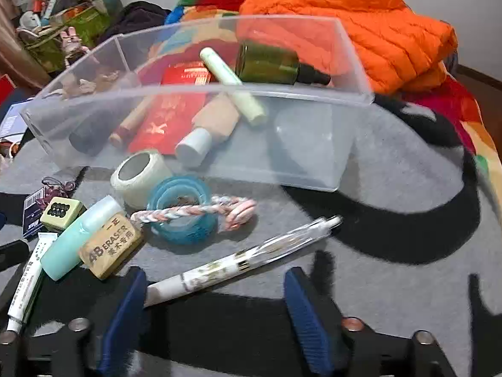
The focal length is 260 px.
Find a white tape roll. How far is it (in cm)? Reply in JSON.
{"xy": [138, 175], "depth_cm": 15.5}
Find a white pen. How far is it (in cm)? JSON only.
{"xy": [243, 256], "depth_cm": 13.1}
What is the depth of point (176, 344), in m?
0.12
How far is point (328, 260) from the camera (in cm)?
13.3
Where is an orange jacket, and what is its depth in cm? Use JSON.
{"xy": [380, 26], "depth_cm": 31.5}
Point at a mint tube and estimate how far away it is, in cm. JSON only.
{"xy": [78, 239], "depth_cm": 15.6}
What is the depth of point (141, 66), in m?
0.28
